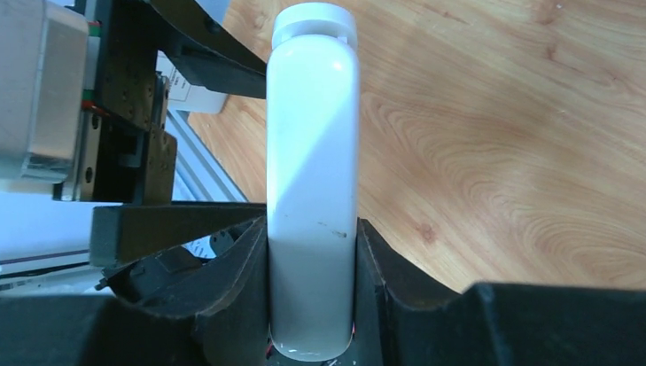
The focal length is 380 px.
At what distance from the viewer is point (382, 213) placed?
312 millimetres

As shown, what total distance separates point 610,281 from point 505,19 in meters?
0.17

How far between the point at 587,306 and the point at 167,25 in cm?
16.0

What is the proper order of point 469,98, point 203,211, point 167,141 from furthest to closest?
1. point 469,98
2. point 167,141
3. point 203,211

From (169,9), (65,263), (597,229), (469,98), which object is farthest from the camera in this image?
(65,263)

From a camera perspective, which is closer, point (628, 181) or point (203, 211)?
point (203, 211)

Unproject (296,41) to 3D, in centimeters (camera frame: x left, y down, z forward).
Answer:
(0.8, -4.0, 10.7)

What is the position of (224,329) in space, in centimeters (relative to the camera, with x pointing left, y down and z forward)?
(1.9, 2.8, 7.1)

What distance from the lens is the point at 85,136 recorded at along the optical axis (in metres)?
0.13

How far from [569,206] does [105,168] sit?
0.815ft

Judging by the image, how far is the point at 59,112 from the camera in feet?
0.38

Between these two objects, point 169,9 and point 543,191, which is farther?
point 543,191

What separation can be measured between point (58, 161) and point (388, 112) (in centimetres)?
23.8

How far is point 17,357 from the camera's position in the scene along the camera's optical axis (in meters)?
0.03

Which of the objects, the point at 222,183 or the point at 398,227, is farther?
the point at 222,183

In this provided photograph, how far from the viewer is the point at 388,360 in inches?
2.78

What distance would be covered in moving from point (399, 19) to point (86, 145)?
24.8 centimetres

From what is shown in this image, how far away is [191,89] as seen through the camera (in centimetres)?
40.5

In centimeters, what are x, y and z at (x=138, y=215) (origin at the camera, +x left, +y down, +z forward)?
(6.8, 1.2, 13.7)

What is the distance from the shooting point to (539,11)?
23.5 centimetres

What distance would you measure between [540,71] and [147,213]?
23.5 centimetres

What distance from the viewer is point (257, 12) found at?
0.41 meters

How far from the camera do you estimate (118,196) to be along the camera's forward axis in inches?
6.44
